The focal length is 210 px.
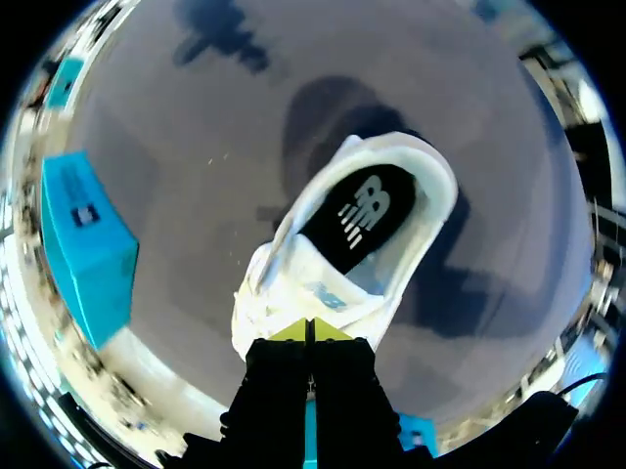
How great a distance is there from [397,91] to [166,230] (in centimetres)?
33.1

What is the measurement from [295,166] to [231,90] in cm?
12.4

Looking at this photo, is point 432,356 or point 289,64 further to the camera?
point 432,356

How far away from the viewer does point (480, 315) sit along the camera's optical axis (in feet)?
0.698

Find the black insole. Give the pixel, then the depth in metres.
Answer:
(357, 220), 0.164 metres

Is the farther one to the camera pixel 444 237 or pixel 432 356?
pixel 432 356

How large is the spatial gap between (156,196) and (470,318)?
48.1 cm

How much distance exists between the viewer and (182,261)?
24.9cm

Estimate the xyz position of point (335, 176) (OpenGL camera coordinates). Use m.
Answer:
(0.014, 0.036, -0.115)

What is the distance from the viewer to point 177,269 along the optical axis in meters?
0.255

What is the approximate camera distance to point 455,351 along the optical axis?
0.236 metres

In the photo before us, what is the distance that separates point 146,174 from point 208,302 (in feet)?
0.695

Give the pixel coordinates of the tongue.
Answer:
[328, 293]

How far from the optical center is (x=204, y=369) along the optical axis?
32.7cm

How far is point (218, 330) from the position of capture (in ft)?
0.910

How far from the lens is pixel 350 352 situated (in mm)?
74

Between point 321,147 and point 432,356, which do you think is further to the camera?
point 432,356

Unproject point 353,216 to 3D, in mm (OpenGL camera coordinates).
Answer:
(34, 19, -164)

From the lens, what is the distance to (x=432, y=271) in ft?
0.674
